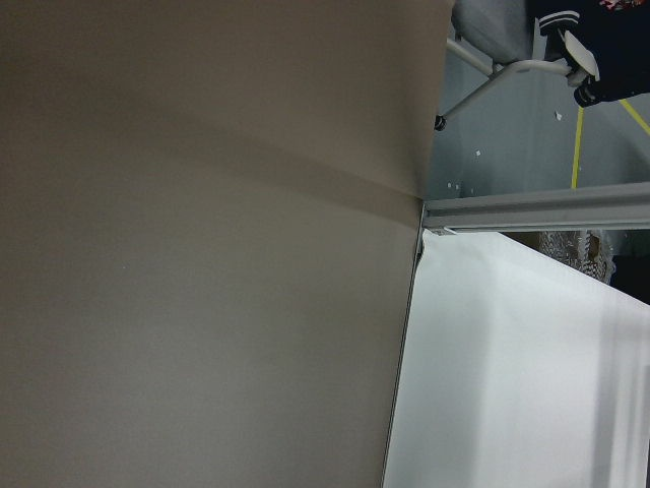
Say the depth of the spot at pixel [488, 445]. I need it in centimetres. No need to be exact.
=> Depth: 59 cm.
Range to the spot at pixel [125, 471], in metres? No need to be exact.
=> Looks like 0.32 m.
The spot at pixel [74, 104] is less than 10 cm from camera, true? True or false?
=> False.
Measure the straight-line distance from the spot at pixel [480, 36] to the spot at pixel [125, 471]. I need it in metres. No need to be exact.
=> approx 1.30 m
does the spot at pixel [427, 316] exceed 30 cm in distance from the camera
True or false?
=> True.
